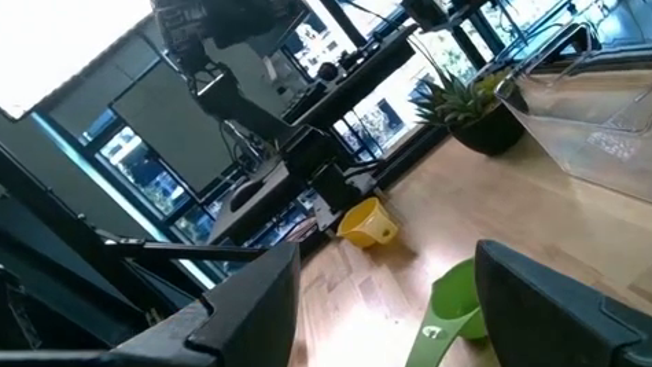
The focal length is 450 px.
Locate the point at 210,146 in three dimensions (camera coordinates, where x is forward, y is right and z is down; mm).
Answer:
(3248, -822, -267)

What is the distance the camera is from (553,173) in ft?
1.464

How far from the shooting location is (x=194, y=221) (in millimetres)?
3525

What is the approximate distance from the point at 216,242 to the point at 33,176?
1.668 ft

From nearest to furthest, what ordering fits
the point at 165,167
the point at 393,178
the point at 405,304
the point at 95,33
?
1. the point at 405,304
2. the point at 393,178
3. the point at 95,33
4. the point at 165,167

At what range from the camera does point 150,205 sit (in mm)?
3510

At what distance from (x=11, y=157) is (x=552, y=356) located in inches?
31.70

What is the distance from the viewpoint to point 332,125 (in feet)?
3.728

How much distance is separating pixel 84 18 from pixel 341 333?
1.709m

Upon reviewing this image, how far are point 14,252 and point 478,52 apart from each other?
316.9 centimetres

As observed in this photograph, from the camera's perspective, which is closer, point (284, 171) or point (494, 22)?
point (284, 171)

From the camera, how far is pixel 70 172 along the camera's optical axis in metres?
3.217

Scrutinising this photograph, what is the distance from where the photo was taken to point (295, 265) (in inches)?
3.83

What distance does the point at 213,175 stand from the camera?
3.328m

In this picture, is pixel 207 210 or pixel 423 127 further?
pixel 207 210

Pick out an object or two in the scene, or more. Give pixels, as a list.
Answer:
- green cup [453,312]

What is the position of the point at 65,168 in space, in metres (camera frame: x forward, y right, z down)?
(3.198, -1.819, -0.106)

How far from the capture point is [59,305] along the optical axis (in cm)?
273.2
